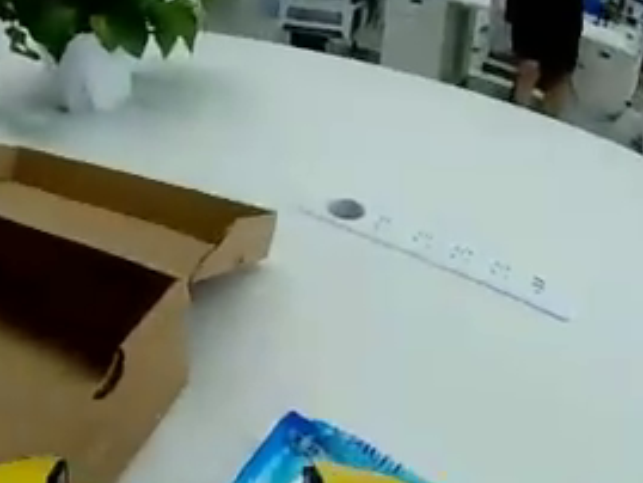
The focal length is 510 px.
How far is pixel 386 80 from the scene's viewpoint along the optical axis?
3.188ft

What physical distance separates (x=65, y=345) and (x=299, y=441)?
7.33 inches

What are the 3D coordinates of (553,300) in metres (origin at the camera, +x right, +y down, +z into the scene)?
(0.227, 0.055, 0.451)

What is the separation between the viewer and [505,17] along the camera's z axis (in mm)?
2495

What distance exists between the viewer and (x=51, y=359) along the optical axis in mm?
309

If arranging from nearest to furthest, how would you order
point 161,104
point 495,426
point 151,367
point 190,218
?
point 151,367 → point 495,426 → point 190,218 → point 161,104

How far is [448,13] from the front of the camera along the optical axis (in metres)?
2.86

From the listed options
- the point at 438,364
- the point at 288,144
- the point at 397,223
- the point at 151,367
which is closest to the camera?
the point at 151,367

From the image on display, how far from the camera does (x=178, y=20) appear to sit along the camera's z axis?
0.64m

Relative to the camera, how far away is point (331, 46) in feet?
10.71

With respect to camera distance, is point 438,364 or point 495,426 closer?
point 495,426

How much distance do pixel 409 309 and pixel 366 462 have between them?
18.1 cm

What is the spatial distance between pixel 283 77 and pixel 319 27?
2.46m

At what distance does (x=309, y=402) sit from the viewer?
12.78 inches

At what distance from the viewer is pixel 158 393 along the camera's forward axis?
0.904 feet

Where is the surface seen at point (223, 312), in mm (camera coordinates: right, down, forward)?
(-75, 55, 383)

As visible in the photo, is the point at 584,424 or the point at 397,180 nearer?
the point at 584,424

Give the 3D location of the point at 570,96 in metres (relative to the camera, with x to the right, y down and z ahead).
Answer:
(1.486, -0.788, 2.603)

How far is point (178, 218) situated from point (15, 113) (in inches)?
18.29

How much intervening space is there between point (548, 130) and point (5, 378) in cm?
91.4

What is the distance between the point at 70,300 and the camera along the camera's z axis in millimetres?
315

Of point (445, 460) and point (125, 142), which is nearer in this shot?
point (445, 460)

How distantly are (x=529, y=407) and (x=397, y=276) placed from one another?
0.553 feet
